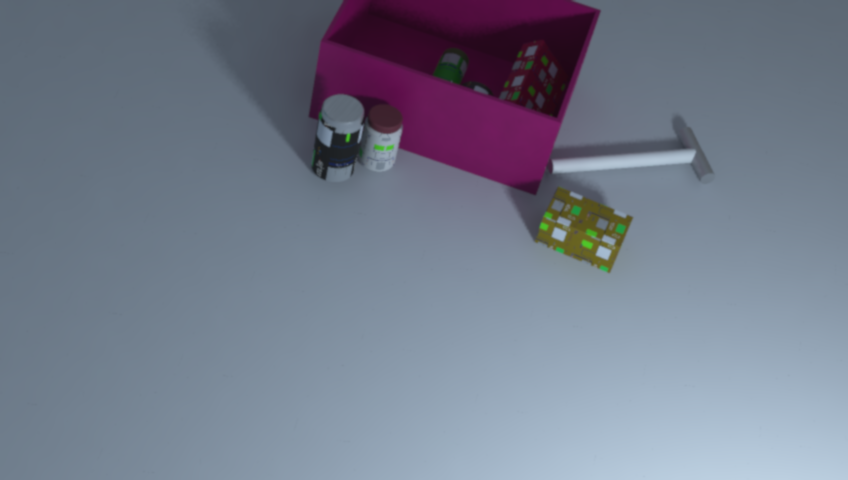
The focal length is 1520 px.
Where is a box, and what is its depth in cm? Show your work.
Location: (583, 229)
Opposite edges: (545, 213), (621, 245)
Span in the image = √((621 − 545)² + (245 − 213)²) = 82 px
True span ≈ 12.8 cm
Distance from the camera = focal length × true span / span in the image = 1520 × 12.8 / 82 = 237.3 cm
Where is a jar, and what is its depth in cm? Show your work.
Location: (337, 138)
Opposite edges: (329, 181), (346, 95)
Span in the image = √((346 − 329)² + (181 − 95)²) = 88 px
True span ≈ 14.6 cm
Distance from the camera = focal length × true span / span in the image = 1520 × 14.6 / 88 = 252.2 cm
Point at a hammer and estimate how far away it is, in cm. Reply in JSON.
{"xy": [642, 159], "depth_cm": 257.1}
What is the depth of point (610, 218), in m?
2.408
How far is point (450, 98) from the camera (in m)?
2.409
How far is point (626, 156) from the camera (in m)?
2.564
